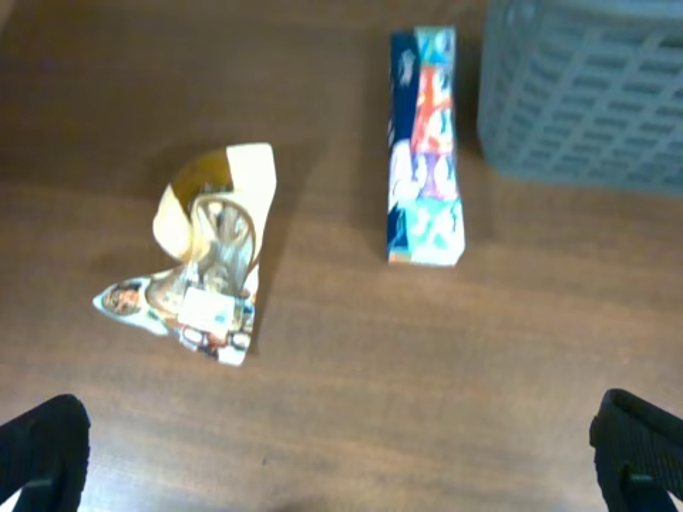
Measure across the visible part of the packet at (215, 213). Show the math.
True size ~ 19.7 cm
Opposite edges: (166, 334), (243, 145)
Apparent size = sqrt((243 - 166)**2 + (334 - 145)**2) = 204 px
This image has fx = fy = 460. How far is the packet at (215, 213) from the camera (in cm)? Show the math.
Depth = focal length * true size / apparent size = 460 * 19.7 / 204 = 44.4 cm
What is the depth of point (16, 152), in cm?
54.4
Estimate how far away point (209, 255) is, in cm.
45.2
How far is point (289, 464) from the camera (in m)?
0.428
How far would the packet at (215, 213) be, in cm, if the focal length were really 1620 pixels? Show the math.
Depth = focal length * true size / apparent size = 1620 * 19.7 / 204 = 156.4 cm
